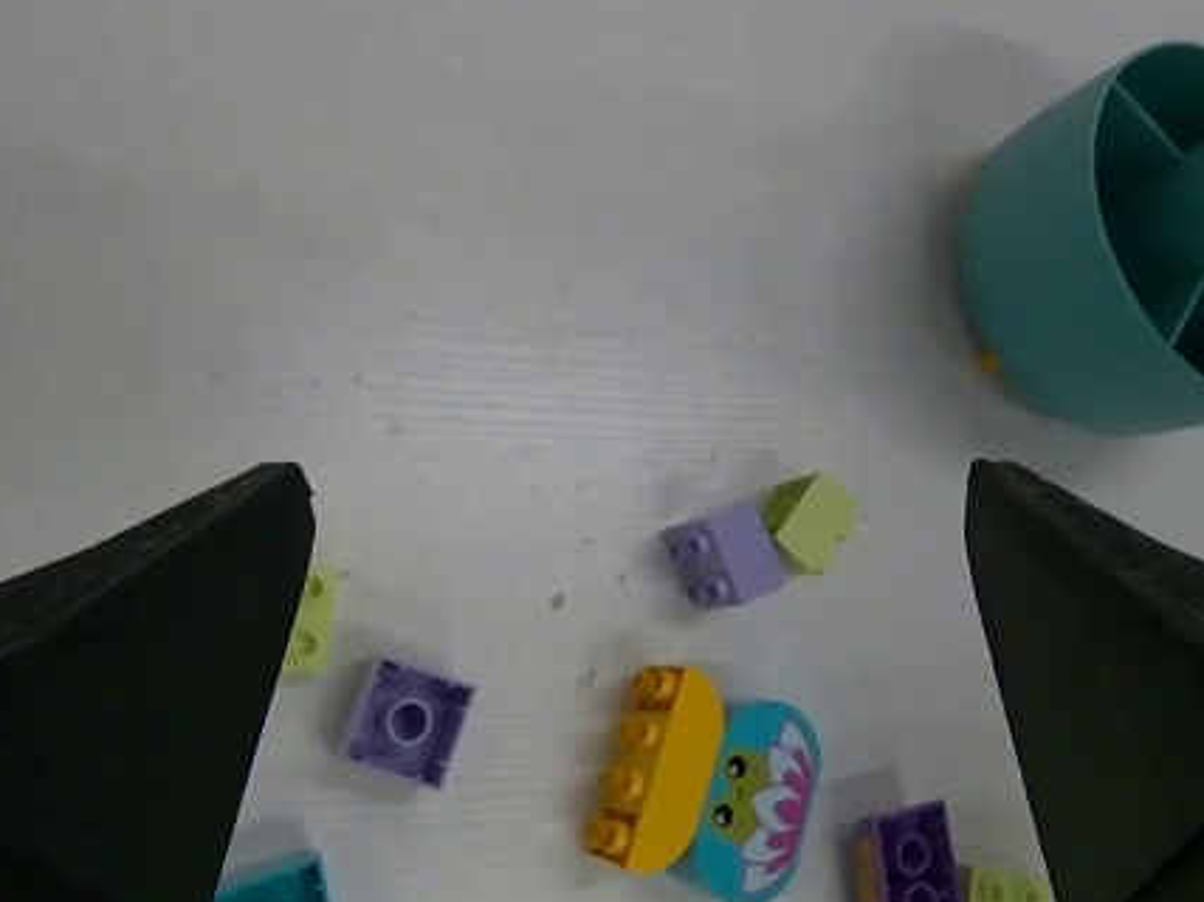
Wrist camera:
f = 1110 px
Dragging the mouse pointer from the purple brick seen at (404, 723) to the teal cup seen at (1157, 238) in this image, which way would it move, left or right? Right
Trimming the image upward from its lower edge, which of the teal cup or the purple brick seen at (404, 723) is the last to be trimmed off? The teal cup
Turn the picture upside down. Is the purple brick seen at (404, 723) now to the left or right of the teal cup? Right
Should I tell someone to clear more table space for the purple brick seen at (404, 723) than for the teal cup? No
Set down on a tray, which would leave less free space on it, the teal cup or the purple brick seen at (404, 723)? The teal cup
